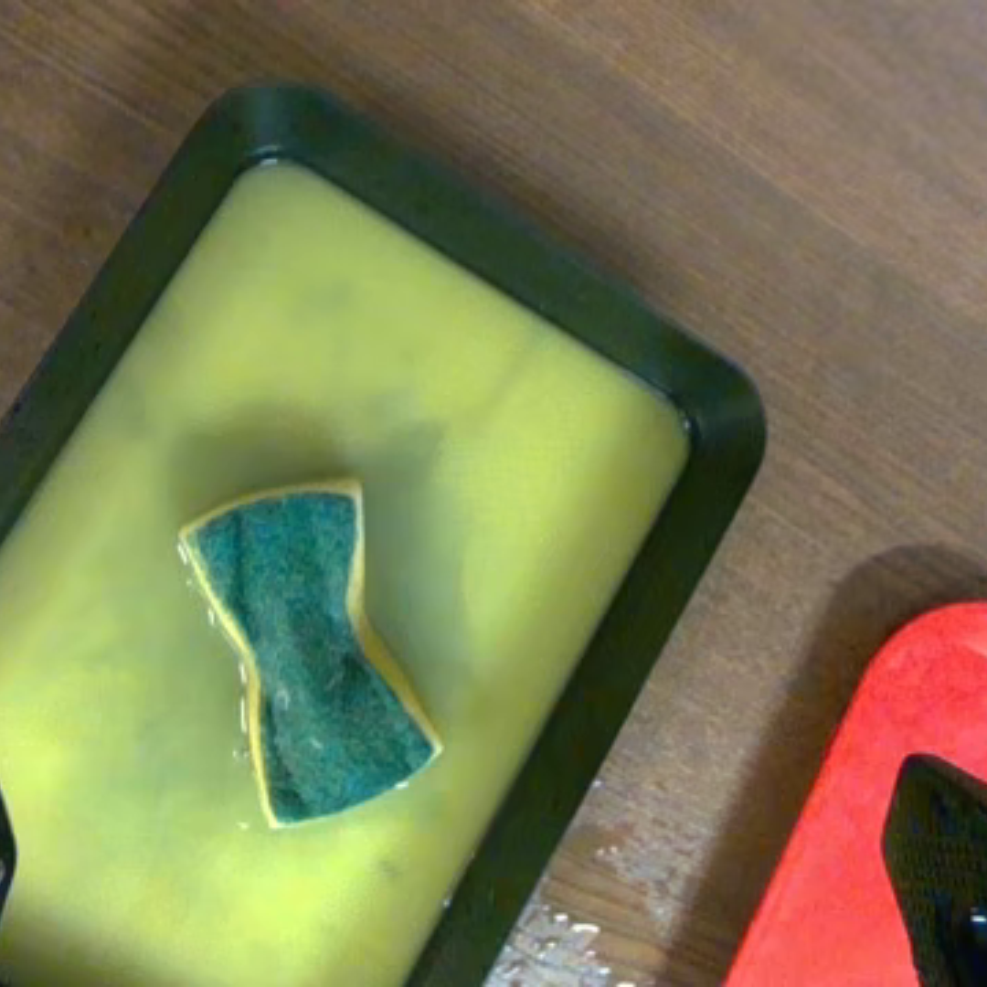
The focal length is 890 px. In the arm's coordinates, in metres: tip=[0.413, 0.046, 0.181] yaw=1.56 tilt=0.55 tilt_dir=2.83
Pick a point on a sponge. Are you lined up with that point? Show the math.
Sponge: pixel (338, 730)
Where the gripper would land: (349, 654)
Gap right in the image ≈ -0.004 m
Gap up in the image ≈ -0.021 m
Image right, in the arm's axes = (cos(yaw), sin(yaw)) = (cos(1.56), sin(1.56)) = (0.011, 1.000)
Image up, in the arm's axes = (-sin(yaw), cos(yaw)) = (-1.000, 0.011)
Move = gap right · image right + gap up · image up = -0.004 · (0.011, 1.000) + (-0.021) · (-1.000, 0.011) = (0.021, -0.004) m
Goal = tip + move = (0.413, 0.046) + (0.021, -0.004) = (0.434, 0.042) m
Length of the move = √(0.021² + (-0.004)²) = 0.021 m
Lined up (within 0.02 m)? 0.021 ≥ 0.02, so no
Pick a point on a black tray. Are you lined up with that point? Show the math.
Black tray: pixel (272, 122)
Where the gripper would land: (349, 654)
Gap right in the image ≈ -0.025 m
Gap up in the image ≈ 0.156 m
Image right, in the arm's axes = (cos(yaw), sin(yaw)) = (cos(1.56), sin(1.56)) = (0.011, 1.000)
Image up, in the arm's axes = (-sin(yaw), cos(yaw)) = (-1.000, 0.011)
Move = gap right · image right + gap up · image up = -0.025 · (0.011, 1.000) + 0.156 · (-1.000, 0.011) = (-0.156, -0.023) m
Goal = tip + move = (0.413, 0.046) + (-0.156, -0.023) = (0.257, 0.023) m
Length of the move = √((-0.156)² + (-0.023)²) = 0.158 m
Lined up (within 0.02 m)? 0.158 ≥ 0.02, so no
